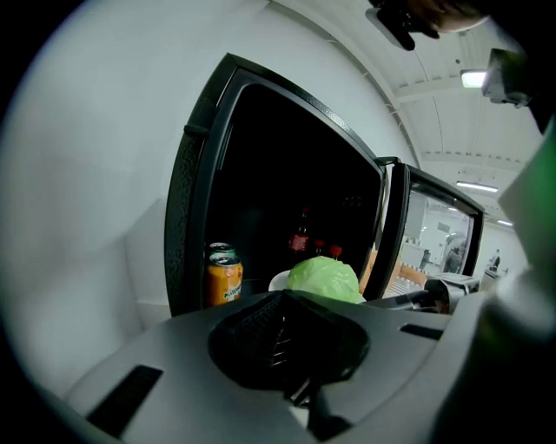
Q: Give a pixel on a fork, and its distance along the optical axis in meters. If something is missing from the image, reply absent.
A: absent
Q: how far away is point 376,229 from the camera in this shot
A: 0.260 metres
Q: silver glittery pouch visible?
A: No
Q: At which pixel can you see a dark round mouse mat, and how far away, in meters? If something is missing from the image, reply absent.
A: absent
